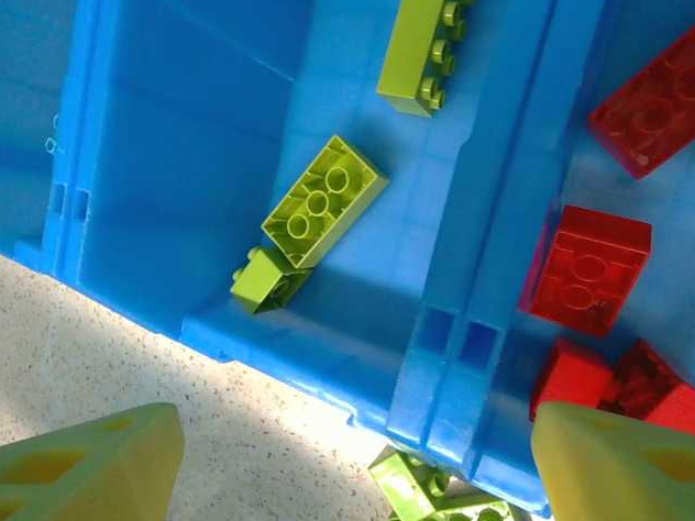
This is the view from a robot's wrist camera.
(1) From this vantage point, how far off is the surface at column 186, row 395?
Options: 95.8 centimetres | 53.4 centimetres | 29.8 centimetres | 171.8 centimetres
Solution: 29.8 centimetres
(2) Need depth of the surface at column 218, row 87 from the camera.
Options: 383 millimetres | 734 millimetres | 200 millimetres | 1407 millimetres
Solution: 200 millimetres
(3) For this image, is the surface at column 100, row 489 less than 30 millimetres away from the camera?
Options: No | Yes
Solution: No
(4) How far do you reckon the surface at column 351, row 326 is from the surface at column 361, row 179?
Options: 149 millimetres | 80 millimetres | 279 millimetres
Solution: 80 millimetres
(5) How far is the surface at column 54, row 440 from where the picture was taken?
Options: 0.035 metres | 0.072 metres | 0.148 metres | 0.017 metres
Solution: 0.072 metres
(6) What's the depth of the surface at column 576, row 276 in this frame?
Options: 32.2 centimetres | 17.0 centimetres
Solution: 17.0 centimetres
